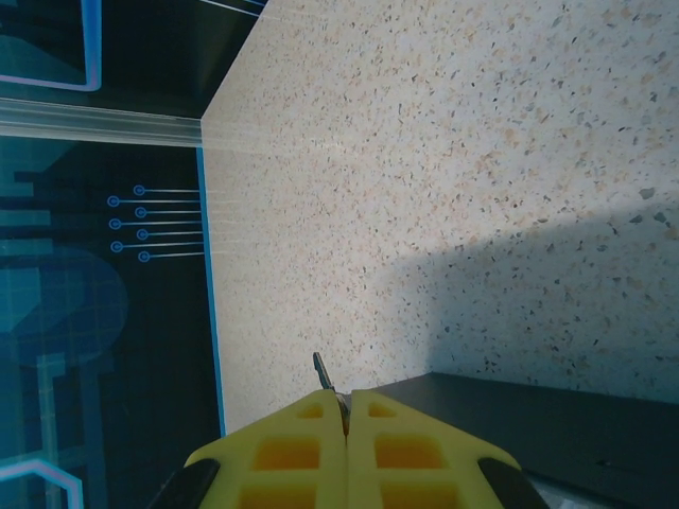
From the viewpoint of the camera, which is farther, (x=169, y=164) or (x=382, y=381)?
(x=169, y=164)

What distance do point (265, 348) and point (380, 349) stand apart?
222 mm

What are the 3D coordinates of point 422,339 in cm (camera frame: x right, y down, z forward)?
(4.6, 4.5, 23.3)

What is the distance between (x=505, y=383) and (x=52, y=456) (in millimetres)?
679

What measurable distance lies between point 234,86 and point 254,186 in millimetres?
138

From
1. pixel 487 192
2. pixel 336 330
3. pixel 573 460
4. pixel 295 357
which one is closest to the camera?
pixel 573 460

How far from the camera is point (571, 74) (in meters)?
0.152

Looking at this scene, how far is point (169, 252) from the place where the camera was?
697 millimetres

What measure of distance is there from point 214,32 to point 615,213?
48.0 cm

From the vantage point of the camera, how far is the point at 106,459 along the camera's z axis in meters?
0.626

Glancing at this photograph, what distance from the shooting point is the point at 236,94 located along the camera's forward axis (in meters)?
0.497

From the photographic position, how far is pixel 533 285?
17.2cm

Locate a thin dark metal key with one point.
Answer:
[321,371]

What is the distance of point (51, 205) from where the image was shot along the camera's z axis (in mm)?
619

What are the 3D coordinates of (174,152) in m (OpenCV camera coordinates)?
(-0.287, -0.184, 0.713)

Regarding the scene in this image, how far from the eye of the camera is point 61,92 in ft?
1.888

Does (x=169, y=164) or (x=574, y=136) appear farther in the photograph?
(x=169, y=164)

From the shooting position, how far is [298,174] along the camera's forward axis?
0.359 metres
